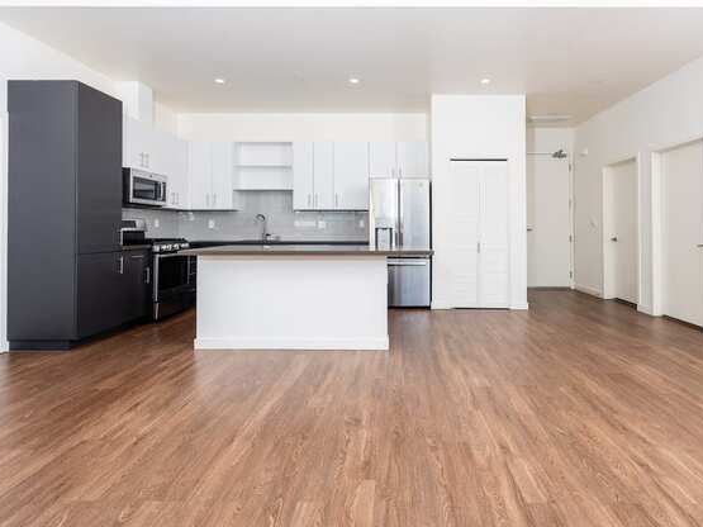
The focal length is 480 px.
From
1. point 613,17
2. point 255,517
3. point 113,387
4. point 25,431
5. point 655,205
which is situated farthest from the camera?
point 655,205

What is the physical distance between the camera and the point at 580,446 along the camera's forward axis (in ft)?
7.23

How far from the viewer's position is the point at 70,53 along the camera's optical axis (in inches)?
189

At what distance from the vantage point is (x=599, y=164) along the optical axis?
714 cm

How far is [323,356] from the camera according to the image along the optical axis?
3877 millimetres

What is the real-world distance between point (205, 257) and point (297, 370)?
54.6 inches

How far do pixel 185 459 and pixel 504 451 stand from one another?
140cm

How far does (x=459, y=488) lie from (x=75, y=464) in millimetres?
1584

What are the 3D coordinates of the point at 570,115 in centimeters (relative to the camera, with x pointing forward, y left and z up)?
(723, -327, 220)

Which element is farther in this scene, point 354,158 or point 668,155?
point 354,158

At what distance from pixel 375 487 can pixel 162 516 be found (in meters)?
0.76

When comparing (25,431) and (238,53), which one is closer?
(25,431)

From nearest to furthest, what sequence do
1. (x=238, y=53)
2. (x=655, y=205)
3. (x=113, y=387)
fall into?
(x=113, y=387) → (x=238, y=53) → (x=655, y=205)

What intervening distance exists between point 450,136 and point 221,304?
3771 mm

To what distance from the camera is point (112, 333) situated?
482cm

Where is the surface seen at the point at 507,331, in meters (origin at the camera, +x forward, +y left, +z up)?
(4.88, -1.57, -0.68)

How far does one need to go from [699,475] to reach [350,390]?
177cm

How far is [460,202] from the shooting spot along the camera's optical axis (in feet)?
20.8

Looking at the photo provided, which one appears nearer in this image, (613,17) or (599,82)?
(613,17)

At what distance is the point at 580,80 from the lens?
555cm

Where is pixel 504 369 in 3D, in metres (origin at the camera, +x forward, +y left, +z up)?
(3.49, -1.11, -0.76)

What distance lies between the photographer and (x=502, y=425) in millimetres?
2462

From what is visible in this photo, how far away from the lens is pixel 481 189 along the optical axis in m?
6.30
